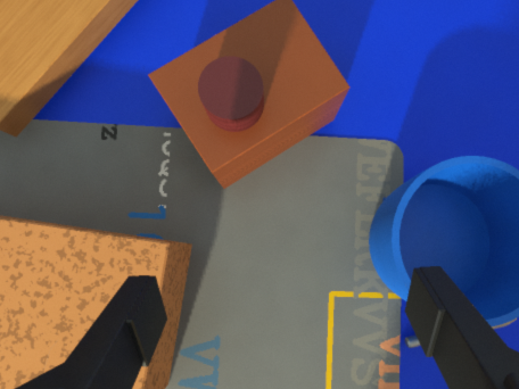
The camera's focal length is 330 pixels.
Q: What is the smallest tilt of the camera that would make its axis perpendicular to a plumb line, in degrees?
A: 80 deg.
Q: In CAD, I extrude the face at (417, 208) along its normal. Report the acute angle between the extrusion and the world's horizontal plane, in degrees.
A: 90 deg.
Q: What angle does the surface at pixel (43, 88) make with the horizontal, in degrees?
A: 90 deg.
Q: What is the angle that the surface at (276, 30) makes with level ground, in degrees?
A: 0 deg.
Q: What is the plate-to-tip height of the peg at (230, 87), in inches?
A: 0.6 inches.
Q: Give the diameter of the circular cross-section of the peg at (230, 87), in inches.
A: 1.1 inches.
